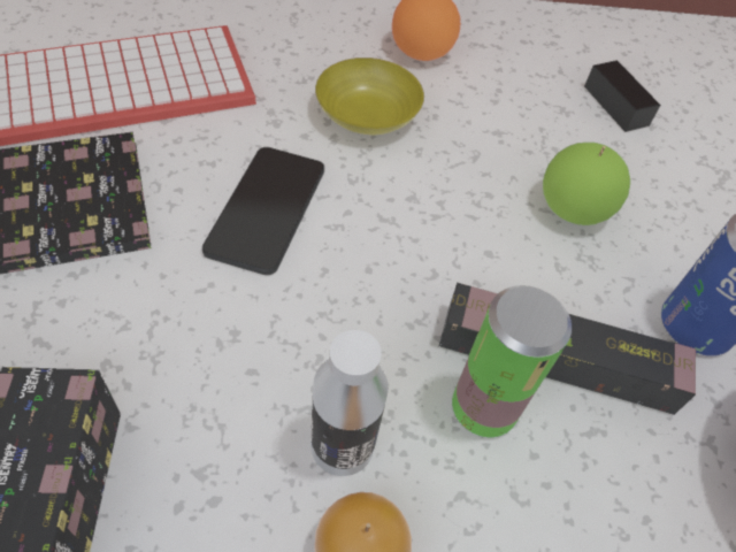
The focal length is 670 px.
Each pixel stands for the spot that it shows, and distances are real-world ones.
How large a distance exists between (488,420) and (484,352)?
0.074 meters

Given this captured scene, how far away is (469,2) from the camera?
86.7 cm

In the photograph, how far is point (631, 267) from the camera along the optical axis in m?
0.627

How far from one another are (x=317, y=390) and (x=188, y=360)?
0.533ft

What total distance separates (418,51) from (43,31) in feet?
1.391

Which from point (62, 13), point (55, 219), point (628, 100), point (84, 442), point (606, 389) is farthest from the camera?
point (62, 13)

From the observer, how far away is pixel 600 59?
0.818 meters

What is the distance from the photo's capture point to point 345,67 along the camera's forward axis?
726mm

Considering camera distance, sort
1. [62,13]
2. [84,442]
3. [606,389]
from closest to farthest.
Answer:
1. [84,442]
2. [606,389]
3. [62,13]

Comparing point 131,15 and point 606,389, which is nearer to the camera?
point 606,389

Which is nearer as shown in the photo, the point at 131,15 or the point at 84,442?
the point at 84,442

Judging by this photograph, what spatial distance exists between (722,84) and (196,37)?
0.623m

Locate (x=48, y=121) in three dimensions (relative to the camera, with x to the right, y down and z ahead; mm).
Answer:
(-311, -151, 655)

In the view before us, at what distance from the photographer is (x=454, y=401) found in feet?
1.685

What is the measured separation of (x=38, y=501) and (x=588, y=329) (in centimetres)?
40.5

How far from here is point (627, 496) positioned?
496 mm

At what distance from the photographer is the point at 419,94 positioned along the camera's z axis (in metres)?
0.706

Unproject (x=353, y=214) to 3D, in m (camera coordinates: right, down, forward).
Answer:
(-0.014, -0.058, 0.636)

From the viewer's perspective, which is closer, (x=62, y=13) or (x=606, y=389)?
(x=606, y=389)

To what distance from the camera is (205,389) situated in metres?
0.518

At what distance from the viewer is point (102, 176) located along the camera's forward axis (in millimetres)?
618

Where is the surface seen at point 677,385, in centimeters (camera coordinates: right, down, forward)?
(23.6, 8.4, 51.2)

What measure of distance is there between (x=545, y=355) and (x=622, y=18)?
25.35 inches
